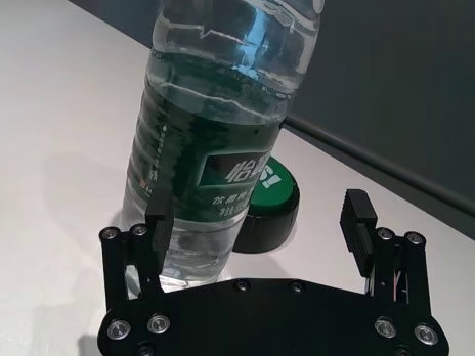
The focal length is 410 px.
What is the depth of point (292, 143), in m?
0.403
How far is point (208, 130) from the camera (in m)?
0.155
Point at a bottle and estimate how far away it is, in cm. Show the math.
Position in the image: (220, 104)
Endpoints: (146, 67), (290, 103)
Size in pixels = sqrt((290 - 146)^2 + (103 - 67)^2) = 148 px
True size: about 5.9 cm
Distance = focal length * true size / size in pixels = 410 * 5.9 / 148 = 16.3 cm
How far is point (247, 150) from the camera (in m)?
0.165
